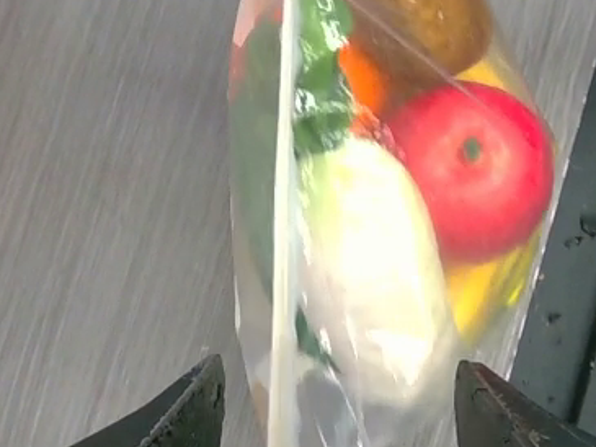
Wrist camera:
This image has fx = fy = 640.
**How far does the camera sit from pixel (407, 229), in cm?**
20.7 cm

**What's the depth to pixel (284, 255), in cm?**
16.5 cm

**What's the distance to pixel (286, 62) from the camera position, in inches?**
6.9 in

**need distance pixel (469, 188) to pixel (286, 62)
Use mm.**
95 mm

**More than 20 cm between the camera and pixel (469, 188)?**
yes

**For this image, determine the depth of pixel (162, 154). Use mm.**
416 mm

